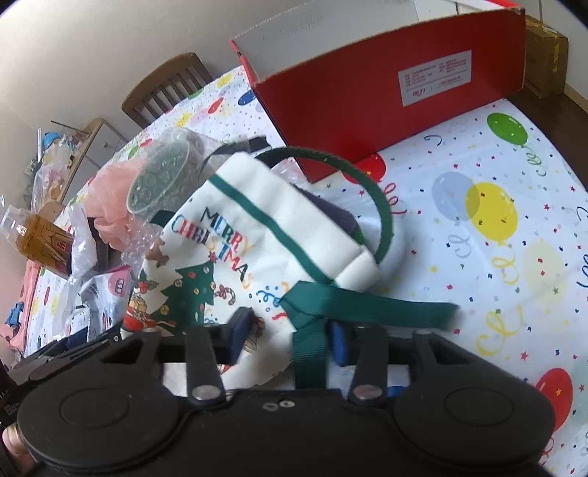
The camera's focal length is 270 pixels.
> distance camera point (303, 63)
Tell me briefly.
From where the picture was taken, point (303, 63) is about 14.0cm away.
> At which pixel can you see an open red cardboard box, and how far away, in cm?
(368, 92), 16.7cm
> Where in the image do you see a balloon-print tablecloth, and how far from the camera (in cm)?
(496, 239), 14.9cm
